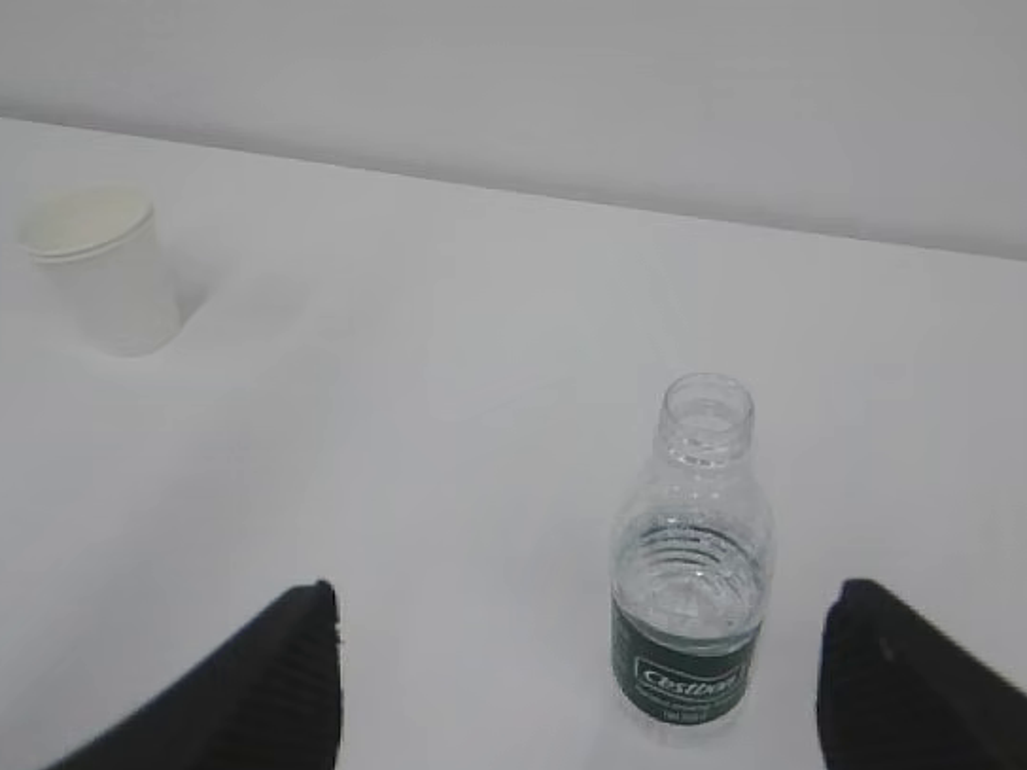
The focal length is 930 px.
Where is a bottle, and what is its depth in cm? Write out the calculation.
Location: (693, 560)
Edge pixels: (611, 549), (770, 549)
Apparent span = 770 - 611 = 159 px
True span ~ 5.6 cm
Depth = focal length * true span / apparent span = 930 * 5.6 / 159 = 32.8 cm
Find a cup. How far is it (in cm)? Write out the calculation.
Location: (104, 267)
Edge pixels: (61, 298), (158, 238)
Apparent span = sqrt((158 - 61)**2 + (298 - 238)**2) = 114 px
True span ~ 6.3 cm
Depth = focal length * true span / apparent span = 930 * 6.3 / 114 = 51.4 cm
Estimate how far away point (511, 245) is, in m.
0.640
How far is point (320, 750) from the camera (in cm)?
10.7
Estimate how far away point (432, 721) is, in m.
0.399
